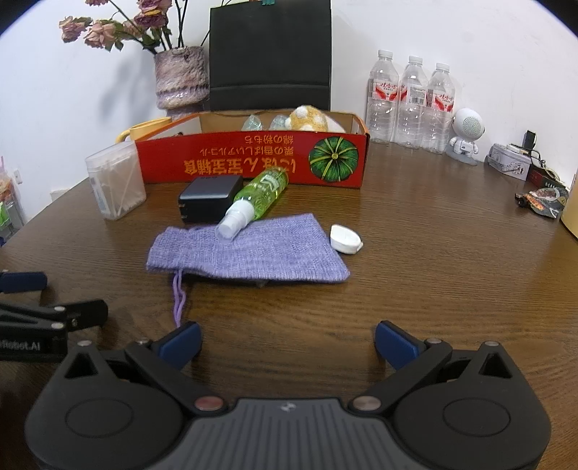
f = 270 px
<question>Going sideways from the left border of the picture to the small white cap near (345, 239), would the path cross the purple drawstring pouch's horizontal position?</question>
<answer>yes</answer>
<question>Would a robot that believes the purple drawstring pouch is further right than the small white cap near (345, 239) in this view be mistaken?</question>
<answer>yes</answer>
